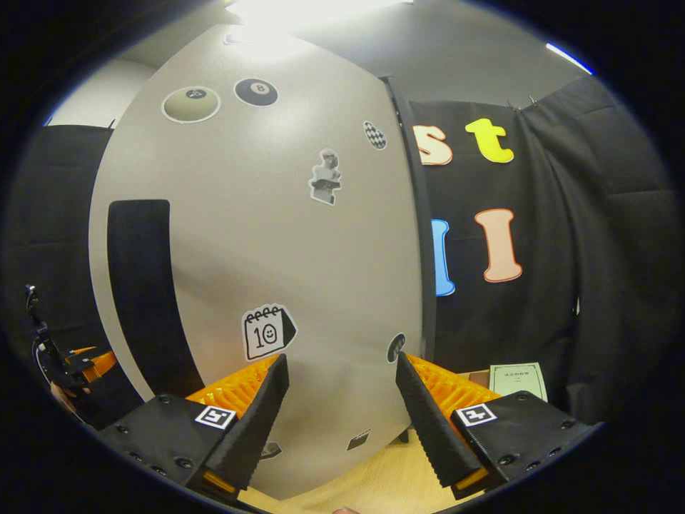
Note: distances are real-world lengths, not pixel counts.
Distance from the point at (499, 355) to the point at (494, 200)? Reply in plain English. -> A straight line from the point at (494, 200) to the point at (499, 355) would be 672 mm long.
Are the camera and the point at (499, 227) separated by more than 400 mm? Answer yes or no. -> Yes
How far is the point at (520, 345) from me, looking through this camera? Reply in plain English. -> Along the camera's viewing axis, the point at (520, 345) is 622 mm out.
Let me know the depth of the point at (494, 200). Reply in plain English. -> The point at (494, 200) appears at a camera distance of 702 mm.
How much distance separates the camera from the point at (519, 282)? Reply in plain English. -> In camera coordinates, the point at (519, 282) has a depth of 655 mm.
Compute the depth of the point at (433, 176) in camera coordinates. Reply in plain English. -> The estimated depth of the point at (433, 176) from the camera is 770 mm.
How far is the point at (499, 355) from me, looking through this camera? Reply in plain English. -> The range from the camera to the point at (499, 355) is 655 mm.
